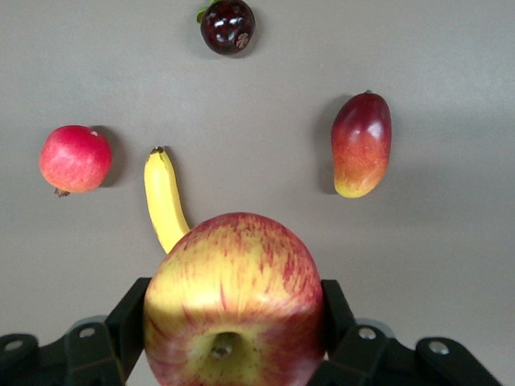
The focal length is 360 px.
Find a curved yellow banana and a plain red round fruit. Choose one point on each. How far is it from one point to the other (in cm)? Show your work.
Curved yellow banana: at (167, 218), depth ≈ 43.0 cm
Plain red round fruit: at (75, 155), depth ≈ 39.1 cm
Gap in the image plane ≈ 11.8 cm
Depth gap = 43.0 − 39.1 = 3.9 cm
Straight-line distance = √(gap in the image plane² + depth gap²) = √(11.8² + 3.9²) = 12.4 cm
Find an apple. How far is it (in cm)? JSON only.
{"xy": [234, 303], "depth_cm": 11.4}
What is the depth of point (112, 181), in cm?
46.3
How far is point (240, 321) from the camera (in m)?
0.114
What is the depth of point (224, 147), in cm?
45.1
